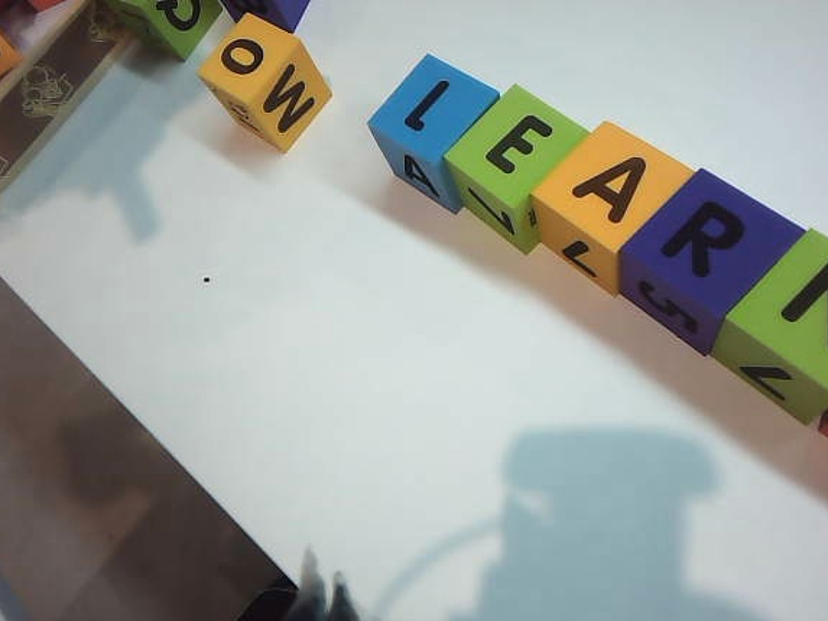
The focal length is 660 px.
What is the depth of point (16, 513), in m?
1.486
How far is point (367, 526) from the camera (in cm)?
33.1
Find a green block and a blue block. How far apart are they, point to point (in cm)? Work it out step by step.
Green block: at (522, 136), depth ≈ 31.6 cm
Blue block: at (435, 104), depth ≈ 33.8 cm
Difference in the image plane ≈ 4.6 cm
Depth difference = 33.8 − 31.6 = 2.2 cm
Total distance = √(difference in the image plane² + depth difference²) = √(4.6² + 2.2²) = 5.1 cm
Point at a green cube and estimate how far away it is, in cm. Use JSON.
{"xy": [172, 25], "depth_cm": 46.1}
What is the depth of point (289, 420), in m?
0.364
